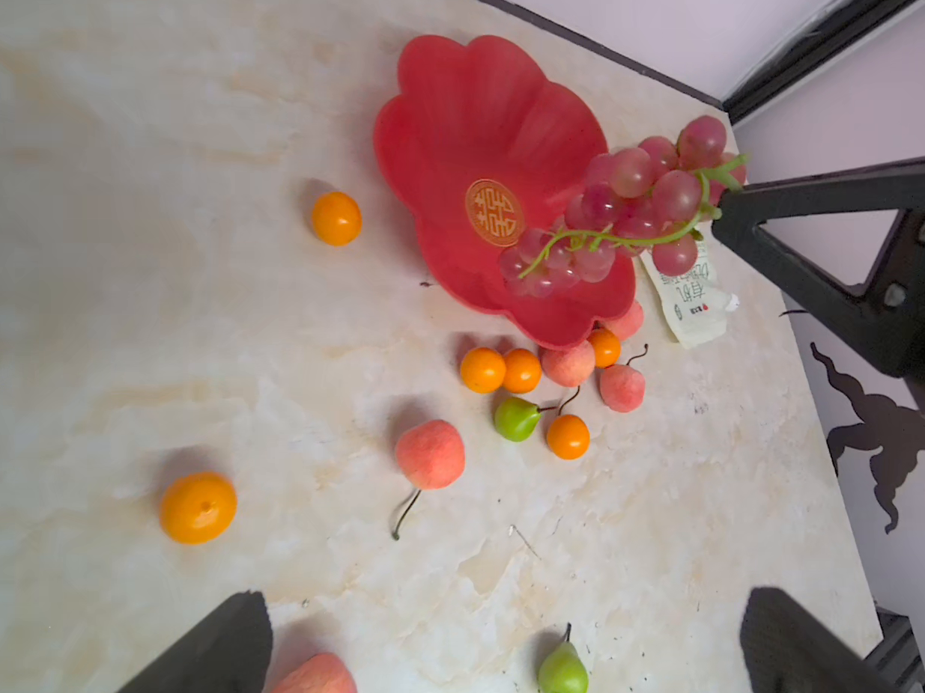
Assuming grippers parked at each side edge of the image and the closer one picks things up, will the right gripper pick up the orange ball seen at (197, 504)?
No
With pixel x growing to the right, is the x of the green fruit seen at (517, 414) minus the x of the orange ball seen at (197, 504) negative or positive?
Positive
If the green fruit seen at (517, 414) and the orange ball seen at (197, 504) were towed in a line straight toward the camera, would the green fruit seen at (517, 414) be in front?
No
